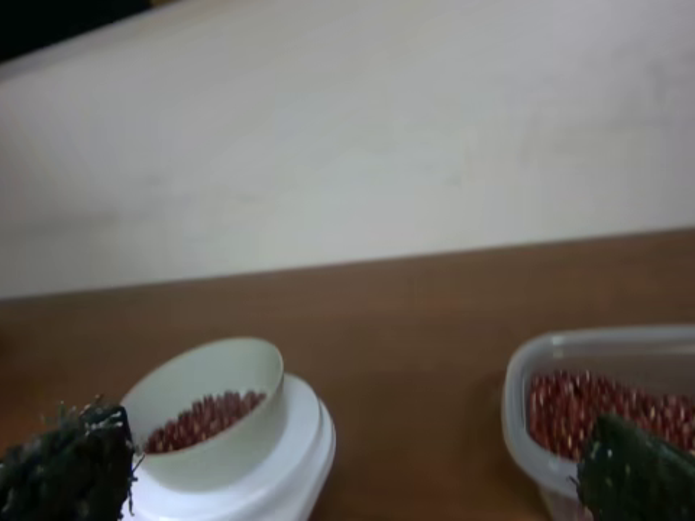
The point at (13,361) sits 0.669 m from the camera.
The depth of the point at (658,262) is 0.487 m.
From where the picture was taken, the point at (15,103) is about 0.745 m away.
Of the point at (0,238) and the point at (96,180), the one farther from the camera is the point at (0,238).
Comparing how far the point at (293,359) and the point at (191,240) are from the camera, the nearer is the point at (293,359).
